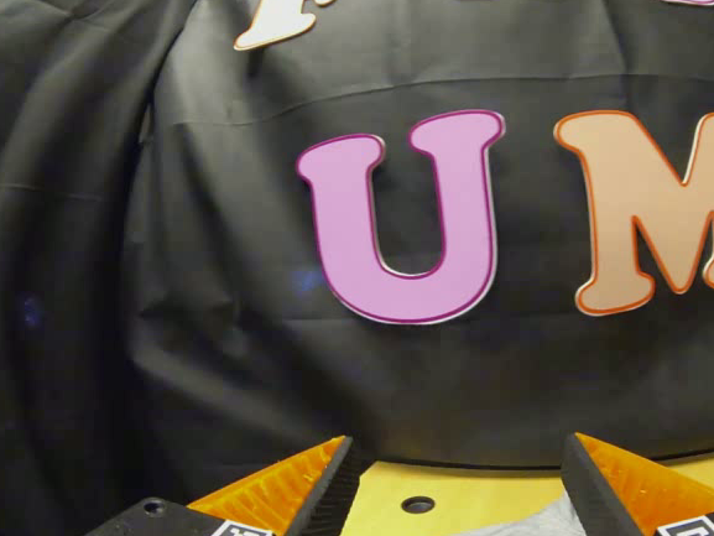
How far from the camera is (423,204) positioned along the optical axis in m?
0.533

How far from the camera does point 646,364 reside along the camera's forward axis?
0.423 m

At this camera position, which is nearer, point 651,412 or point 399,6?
point 651,412

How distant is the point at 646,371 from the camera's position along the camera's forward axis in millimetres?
422

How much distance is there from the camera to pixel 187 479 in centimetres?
64.5

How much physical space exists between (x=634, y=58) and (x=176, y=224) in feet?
2.703

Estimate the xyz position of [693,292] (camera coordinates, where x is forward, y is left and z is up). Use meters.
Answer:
(0.386, -0.441, -0.040)

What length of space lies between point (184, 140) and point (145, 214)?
16.9cm

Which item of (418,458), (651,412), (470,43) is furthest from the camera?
(418,458)

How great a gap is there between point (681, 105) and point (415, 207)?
0.444 metres

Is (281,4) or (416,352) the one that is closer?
(416,352)

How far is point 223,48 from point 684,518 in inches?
36.79

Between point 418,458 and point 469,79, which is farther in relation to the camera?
point 418,458

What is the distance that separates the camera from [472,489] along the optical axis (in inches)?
20.42

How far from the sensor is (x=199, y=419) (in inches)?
25.95

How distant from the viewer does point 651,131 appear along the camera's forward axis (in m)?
0.407

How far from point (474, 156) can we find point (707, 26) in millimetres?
542

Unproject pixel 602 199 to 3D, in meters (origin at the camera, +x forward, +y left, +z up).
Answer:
(0.434, -0.313, 0.103)

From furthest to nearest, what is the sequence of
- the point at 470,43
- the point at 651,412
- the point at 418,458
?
1. the point at 418,458
2. the point at 470,43
3. the point at 651,412

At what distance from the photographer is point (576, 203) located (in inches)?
17.83

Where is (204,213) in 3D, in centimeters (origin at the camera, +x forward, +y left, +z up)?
(66.5, 27.6, 10.6)

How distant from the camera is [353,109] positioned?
0.575m

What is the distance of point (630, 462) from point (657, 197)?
47.2 cm
